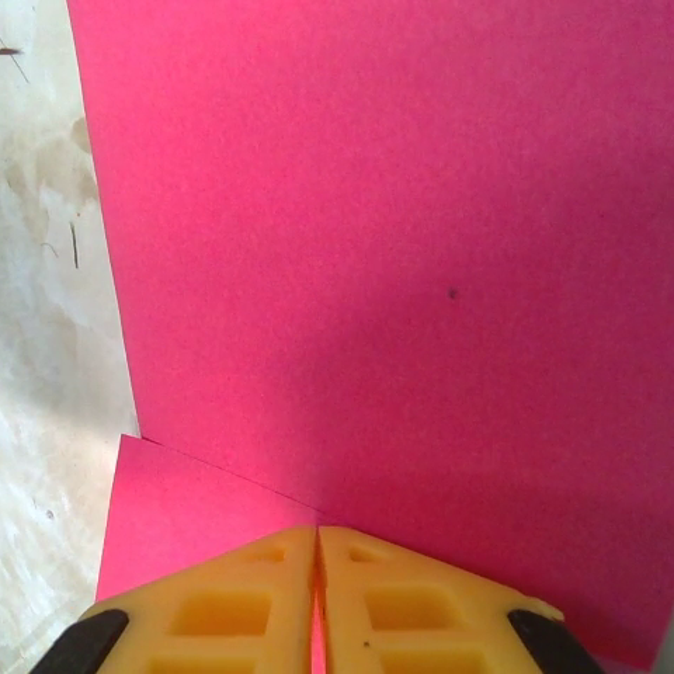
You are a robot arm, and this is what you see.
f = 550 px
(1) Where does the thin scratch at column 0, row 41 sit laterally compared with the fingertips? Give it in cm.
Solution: Roughly 6.9 cm to the left for the thin scratch at column 0, row 41.
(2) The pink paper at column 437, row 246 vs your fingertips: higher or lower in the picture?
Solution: The pink paper at column 437, row 246 is higher in the picture.
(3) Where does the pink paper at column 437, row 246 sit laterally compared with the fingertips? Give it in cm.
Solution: Roughly 1.4 cm to the right for the pink paper at column 437, row 246.
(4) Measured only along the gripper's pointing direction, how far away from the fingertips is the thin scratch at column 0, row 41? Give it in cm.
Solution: The thin scratch at column 0, row 41: 6.7 cm.
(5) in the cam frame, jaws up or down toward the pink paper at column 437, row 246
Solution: Shift up.
